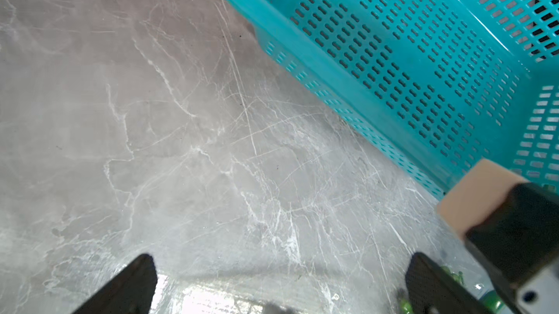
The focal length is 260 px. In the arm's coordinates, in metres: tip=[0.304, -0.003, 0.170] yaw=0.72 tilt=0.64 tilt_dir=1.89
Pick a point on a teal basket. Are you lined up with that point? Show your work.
Teal basket: at (463, 15)
Spot straight below the gripper: (238, 198)
Gap right in the image ≈ 0.258 m
Gap up in the image ≈ 0.190 m
Image right, in the arm's axes = (cos(yaw), sin(yaw)) = (cos(0.72), sin(0.72)) = (0.752, 0.659)
Image up, in the arm's axes = (-sin(yaw), cos(yaw)) = (-0.659, 0.752)
Move = gap right · image right + gap up · image up = 0.258 · (0.752, 0.659) + 0.190 · (-0.659, 0.752) = (0.069, 0.313) m
Goal = tip + move = (0.304, -0.003) + (0.069, 0.313) = (0.373, 0.310) m
Length of the move = √(0.069² + 0.313²) = 0.321 m
Lined up (within 0.02 m)? 0.321 ≥ 0.02, so no
